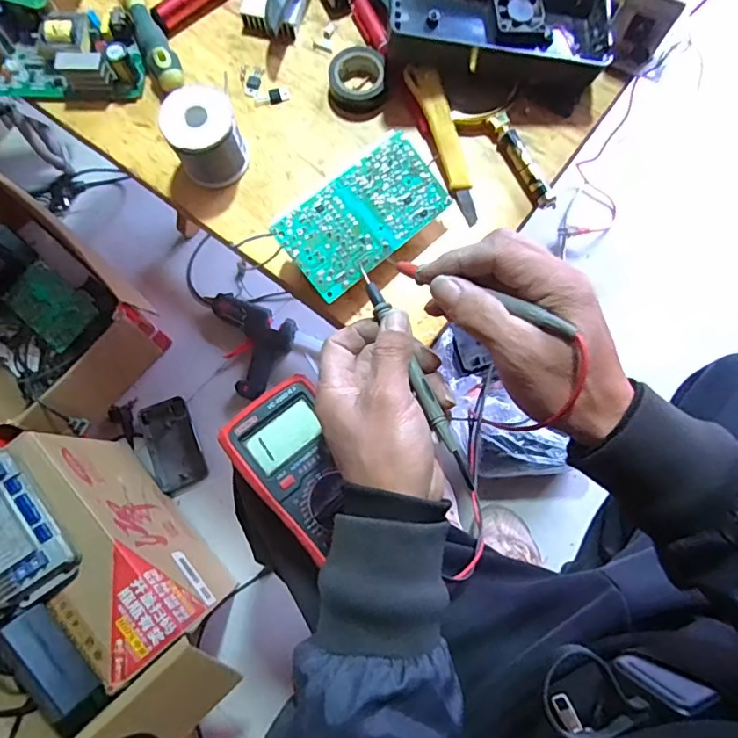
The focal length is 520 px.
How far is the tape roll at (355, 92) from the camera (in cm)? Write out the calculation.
Edges: (356, 45), (356, 114)
Actual size ≈ 5.6 cm
Size in pixels = 114 - 45 = 69 px
Depth = focal length · actual size / size in pixels = 520 · 5.6 / 69 = 42.2 cm
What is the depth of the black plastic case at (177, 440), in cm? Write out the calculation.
Edges: (157, 403), (186, 488)
Actual size ≈ 15.9 cm
Size in pixels = √((186 - 157)² + (488 - 403)²) = 90 px
Depth = focal length · actual size / size in pixels = 520 · 15.9 / 90 = 91.9 cm
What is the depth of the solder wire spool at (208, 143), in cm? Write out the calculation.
Edges: (185, 85), (220, 188)
Actual size ≈ 8.4 cm
Size in pixels = √((220 - 185)² + (188 - 85)²) = 109 px
Depth = focal length · actual size / size in pixels = 520 · 8.4 / 109 = 40.1 cm
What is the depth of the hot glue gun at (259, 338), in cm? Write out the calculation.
Edges: (250, 302), (250, 400)
Actual size ≈ 17.8 cm
Size in pixels = 400 - 302 = 98 px
Depth = focal length · actual size / size in pixels = 520 · 17.8 / 98 = 94.4 cm
